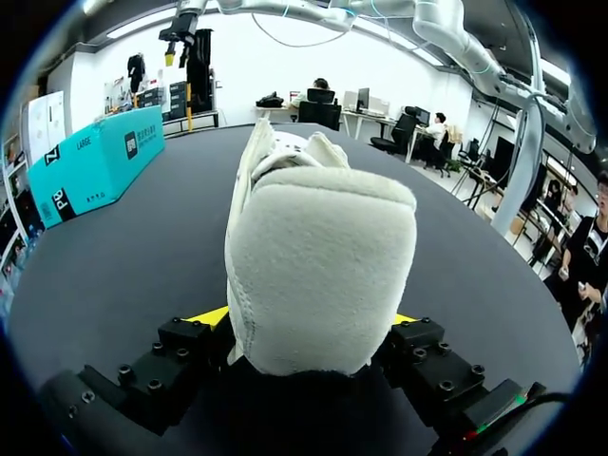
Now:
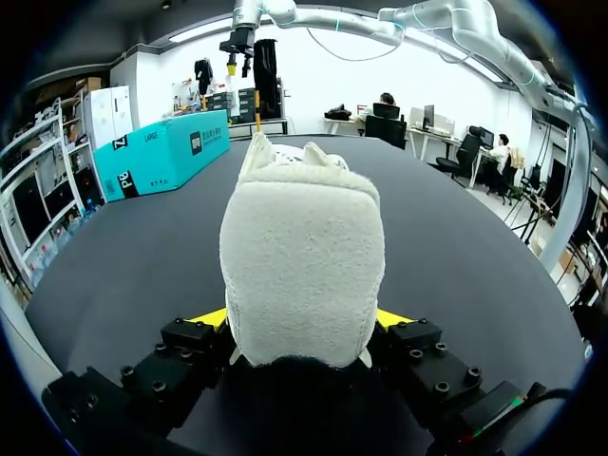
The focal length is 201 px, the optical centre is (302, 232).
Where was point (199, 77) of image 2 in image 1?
[131, 74]
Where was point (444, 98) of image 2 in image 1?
[380, 81]
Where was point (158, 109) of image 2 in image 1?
[90, 115]
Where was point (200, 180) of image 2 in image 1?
[139, 188]
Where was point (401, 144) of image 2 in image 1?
[336, 127]
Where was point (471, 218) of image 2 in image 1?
[428, 198]
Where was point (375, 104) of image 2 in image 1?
[309, 90]
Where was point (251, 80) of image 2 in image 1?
[184, 72]
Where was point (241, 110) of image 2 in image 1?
[172, 106]
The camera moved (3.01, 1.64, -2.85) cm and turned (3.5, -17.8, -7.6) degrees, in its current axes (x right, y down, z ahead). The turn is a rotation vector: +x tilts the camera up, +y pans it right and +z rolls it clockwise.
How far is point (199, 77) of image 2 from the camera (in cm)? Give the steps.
Same point in image 1: (131, 74)
Lens distortion: too large to triangulate
Depth ≈ 167.6 cm
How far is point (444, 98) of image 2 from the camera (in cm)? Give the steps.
Same point in image 1: (380, 81)
Lens distortion: too large to triangulate
Depth ≈ 234.8 cm
